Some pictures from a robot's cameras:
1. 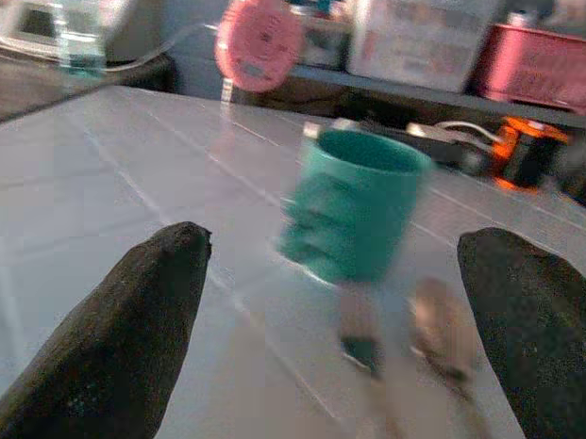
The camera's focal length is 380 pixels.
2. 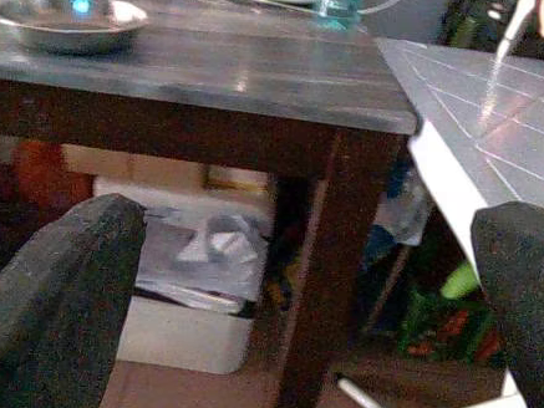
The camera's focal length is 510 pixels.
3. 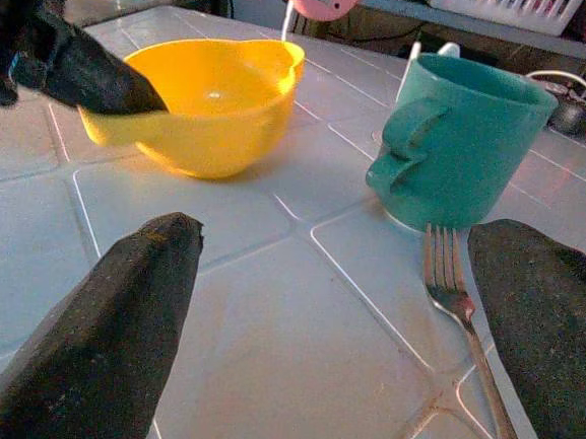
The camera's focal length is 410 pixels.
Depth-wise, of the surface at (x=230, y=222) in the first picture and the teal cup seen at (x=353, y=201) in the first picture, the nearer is the teal cup seen at (x=353, y=201) in the first picture.
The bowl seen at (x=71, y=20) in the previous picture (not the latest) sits 548 mm from the camera.
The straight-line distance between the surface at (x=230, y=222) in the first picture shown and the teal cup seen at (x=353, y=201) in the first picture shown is 130 mm.
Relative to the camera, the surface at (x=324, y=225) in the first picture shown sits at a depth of 229 mm.
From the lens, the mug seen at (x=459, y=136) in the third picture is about 205 mm away.
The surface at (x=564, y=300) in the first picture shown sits 65 mm from the camera.
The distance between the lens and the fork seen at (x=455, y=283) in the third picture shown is 217 mm.
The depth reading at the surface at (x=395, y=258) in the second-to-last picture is 1044 mm.
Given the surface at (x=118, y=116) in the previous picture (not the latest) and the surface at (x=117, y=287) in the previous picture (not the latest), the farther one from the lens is the surface at (x=118, y=116) in the previous picture (not the latest).
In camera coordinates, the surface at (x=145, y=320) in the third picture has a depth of 69 mm.
